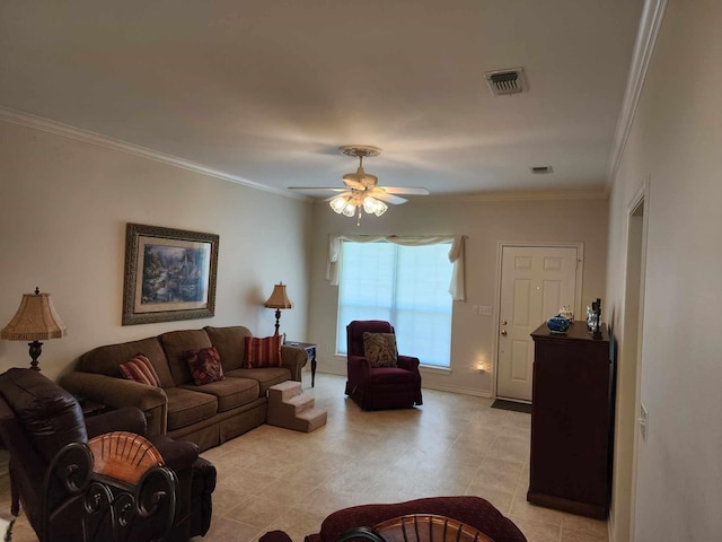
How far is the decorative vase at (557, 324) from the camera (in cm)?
355.9
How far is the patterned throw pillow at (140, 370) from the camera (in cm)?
407.0
